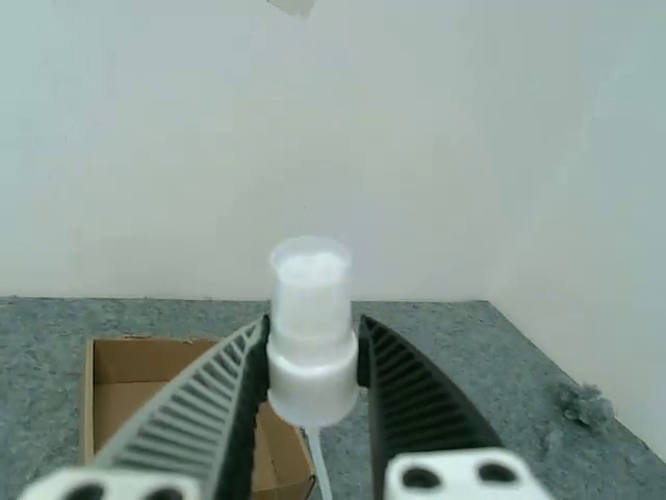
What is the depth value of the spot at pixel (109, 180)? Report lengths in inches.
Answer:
The depth is 19.6 inches.
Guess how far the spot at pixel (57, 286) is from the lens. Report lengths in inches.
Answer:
I'd say 22.1 inches.
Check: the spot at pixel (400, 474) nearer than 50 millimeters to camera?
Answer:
Nope.
